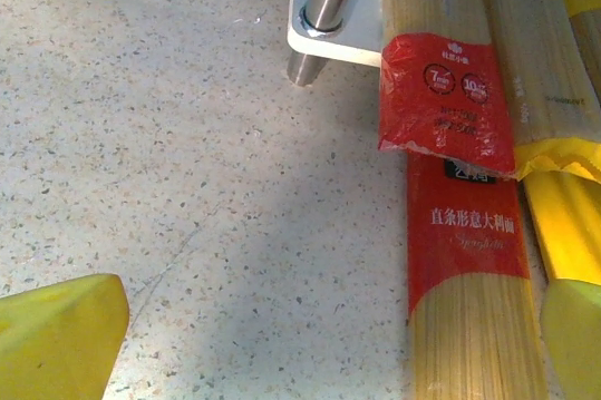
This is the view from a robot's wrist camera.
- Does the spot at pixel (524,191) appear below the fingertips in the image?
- No.
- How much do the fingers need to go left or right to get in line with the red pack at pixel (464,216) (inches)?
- Around 3.6 inches right.
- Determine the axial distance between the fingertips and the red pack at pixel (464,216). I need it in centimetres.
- Something like 17.7 centimetres.
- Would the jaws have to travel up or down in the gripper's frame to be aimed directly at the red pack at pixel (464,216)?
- It's down in the gripper's frame.
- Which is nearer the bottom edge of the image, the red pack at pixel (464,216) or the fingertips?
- The fingertips are closer to the bottom edge than the red pack at pixel (464,216).
